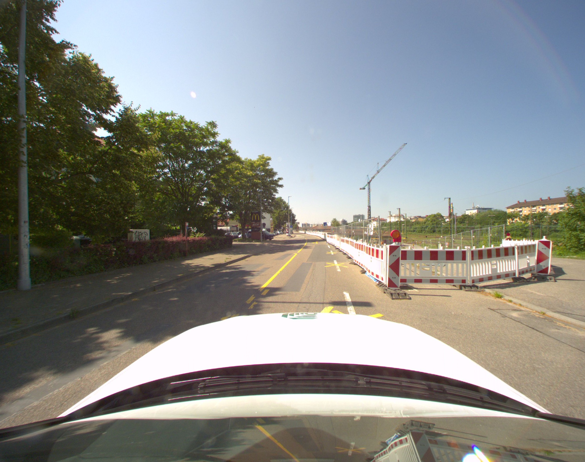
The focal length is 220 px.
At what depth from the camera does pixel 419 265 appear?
932 centimetres

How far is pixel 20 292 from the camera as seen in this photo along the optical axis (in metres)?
5.31

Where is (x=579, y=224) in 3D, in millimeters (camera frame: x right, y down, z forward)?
(18688, -324, 14460)

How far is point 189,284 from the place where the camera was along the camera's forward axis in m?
6.79

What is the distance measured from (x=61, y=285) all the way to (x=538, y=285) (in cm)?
1281

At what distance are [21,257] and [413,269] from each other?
12170mm

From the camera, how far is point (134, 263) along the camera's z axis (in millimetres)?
9334

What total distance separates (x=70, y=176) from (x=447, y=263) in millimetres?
15552

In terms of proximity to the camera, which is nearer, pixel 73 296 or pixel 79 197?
pixel 73 296

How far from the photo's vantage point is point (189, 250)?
44.0ft

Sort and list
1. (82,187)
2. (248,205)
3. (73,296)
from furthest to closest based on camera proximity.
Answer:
(248,205) → (82,187) → (73,296)

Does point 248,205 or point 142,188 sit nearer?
point 142,188

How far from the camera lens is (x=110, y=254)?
821 centimetres

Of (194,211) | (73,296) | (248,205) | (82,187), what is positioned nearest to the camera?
(73,296)

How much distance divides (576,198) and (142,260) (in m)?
27.7

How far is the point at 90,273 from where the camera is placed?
7507 millimetres

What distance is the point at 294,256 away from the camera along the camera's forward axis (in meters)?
13.4

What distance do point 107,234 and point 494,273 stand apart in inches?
547

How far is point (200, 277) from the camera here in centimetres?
790

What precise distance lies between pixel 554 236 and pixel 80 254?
2716cm

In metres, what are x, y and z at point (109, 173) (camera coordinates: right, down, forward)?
(-7.23, -2.16, 8.45)

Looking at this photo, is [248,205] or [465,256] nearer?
[465,256]

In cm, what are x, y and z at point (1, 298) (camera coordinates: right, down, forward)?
(-659, 151, 488)
